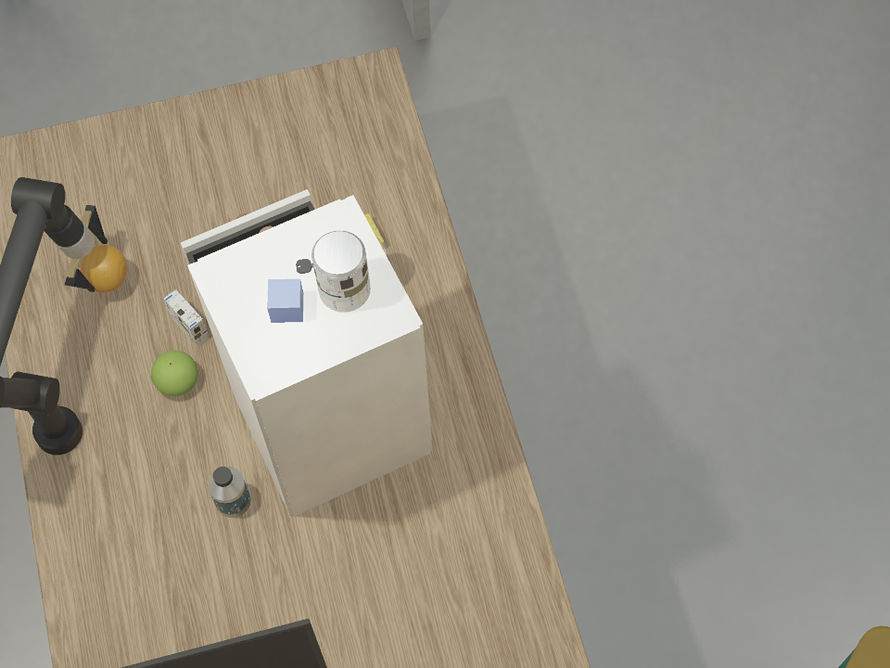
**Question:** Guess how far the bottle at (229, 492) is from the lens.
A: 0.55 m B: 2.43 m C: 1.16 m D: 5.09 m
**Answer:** B

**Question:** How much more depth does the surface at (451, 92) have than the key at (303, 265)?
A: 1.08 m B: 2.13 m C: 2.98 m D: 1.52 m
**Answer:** D

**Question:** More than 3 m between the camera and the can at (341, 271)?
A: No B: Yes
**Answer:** A

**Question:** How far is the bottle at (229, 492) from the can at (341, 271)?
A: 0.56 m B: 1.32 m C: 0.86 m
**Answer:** A

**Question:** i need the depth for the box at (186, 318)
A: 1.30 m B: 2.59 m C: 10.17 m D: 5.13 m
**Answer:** B

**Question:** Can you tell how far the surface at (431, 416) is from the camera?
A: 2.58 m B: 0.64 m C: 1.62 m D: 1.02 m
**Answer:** A

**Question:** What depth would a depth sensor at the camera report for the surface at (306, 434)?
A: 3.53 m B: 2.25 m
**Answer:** B

